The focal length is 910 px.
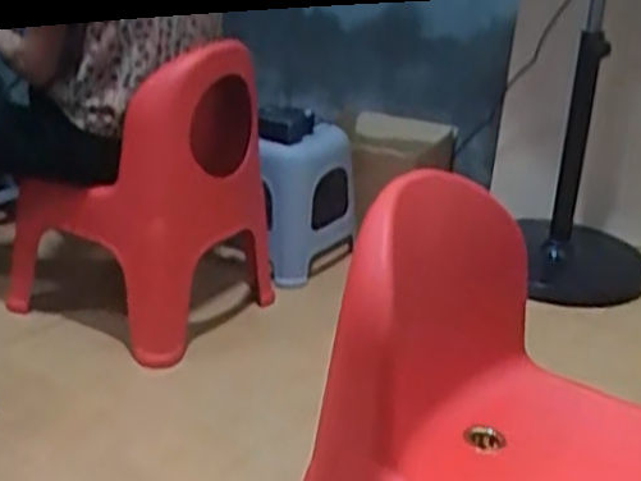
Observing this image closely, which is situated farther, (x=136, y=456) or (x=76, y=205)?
(x=76, y=205)

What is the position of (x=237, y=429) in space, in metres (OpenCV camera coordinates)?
(-0.140, 0.319, 1.531)

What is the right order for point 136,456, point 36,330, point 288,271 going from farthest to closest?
1. point 288,271
2. point 36,330
3. point 136,456

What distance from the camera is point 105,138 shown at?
1.580 metres

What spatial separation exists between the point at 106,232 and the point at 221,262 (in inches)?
17.86

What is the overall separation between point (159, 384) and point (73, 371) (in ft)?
0.535

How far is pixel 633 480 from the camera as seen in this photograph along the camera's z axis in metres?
0.954

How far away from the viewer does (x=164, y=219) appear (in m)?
1.593

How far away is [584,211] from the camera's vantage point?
2613mm

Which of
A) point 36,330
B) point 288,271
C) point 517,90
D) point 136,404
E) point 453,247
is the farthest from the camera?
point 517,90

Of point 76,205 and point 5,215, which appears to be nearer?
point 76,205

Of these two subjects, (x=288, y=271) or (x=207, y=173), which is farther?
(x=288, y=271)

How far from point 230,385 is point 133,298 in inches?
9.53

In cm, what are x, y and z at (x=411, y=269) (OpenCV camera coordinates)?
(10.2, 3.2, 102.6)

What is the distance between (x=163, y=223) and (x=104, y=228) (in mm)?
115

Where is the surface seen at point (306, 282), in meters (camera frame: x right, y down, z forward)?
(-0.031, 0.091, 1.979)

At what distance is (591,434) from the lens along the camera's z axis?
39.28 inches

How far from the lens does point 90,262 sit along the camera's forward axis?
1.950m

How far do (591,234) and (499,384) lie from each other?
4.852 ft

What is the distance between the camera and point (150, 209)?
1588mm

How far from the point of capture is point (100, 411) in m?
1.587

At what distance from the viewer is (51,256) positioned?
6.636 ft

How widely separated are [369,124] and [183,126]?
2.934ft
